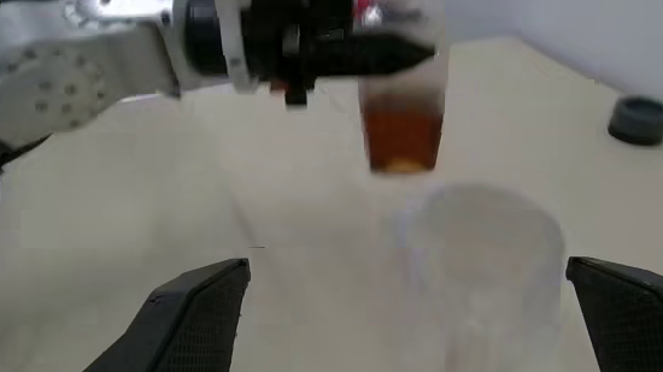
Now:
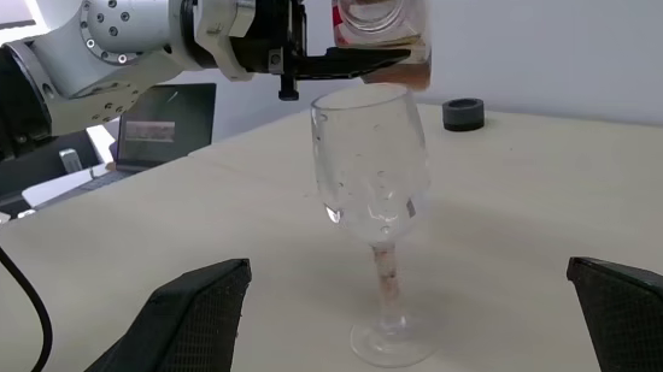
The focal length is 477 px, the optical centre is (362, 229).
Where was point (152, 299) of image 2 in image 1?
on the gripper
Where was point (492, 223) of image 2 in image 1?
hidden
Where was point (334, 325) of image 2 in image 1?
out of view
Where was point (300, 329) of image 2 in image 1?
out of view
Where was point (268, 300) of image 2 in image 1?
[310, 343]
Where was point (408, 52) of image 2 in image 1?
moved
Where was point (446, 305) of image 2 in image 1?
out of view
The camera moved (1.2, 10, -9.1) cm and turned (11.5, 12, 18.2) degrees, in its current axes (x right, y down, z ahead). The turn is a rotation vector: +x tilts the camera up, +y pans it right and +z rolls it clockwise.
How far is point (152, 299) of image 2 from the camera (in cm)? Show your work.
Same point in image 1: it moves with the camera, so can't triangulate
Depth ≈ 7.5 cm
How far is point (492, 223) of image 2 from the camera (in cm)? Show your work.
Same point in image 1: hidden, so can't triangulate
Depth ≈ 43.4 cm
